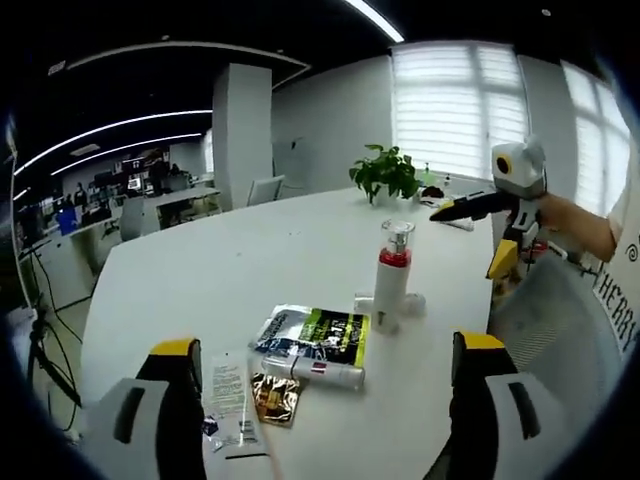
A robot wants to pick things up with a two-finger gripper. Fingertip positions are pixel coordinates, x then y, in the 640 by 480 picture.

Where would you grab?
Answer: [[297, 395], [325, 356]]

